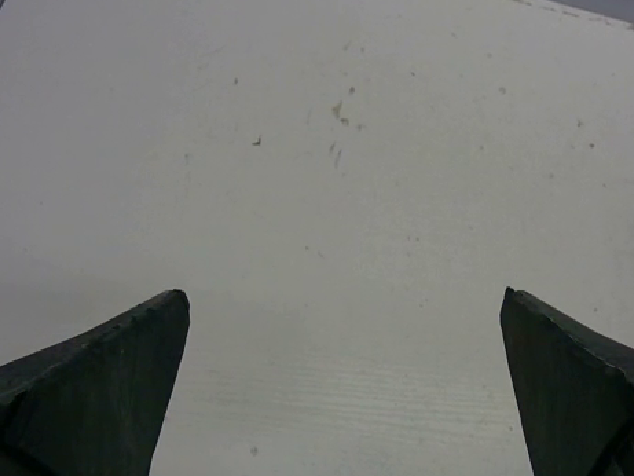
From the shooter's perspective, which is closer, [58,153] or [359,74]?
[58,153]

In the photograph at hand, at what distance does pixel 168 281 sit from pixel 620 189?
1.420 feet

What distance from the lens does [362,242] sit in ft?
1.433

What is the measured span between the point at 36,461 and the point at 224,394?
0.964ft

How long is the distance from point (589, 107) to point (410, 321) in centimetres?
32.9

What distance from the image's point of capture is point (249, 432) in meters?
0.364

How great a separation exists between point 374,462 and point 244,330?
13.0 centimetres

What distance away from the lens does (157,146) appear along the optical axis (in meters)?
0.445

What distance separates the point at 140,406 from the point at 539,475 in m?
0.090

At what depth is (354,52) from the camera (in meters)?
0.525

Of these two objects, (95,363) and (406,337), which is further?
(406,337)

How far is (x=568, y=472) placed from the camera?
96mm

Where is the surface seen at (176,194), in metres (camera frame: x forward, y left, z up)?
(0.430, 0.108, 0.034)

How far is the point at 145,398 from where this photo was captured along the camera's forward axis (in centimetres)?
12.6

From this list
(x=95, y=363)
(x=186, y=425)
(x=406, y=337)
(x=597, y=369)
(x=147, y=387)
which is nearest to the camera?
(x=597, y=369)

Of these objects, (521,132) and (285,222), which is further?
(521,132)

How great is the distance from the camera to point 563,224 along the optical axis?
0.477 metres

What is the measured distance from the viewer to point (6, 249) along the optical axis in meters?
0.392

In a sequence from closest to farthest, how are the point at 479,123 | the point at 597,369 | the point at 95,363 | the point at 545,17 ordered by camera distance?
the point at 597,369 → the point at 95,363 → the point at 479,123 → the point at 545,17

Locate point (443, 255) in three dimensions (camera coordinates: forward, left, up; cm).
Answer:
(44.4, -10.7, -1.4)

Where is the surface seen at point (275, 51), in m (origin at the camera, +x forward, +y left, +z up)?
(0.509, 0.038, 0.175)

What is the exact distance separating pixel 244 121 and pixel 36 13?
20.2cm

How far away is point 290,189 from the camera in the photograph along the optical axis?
448mm
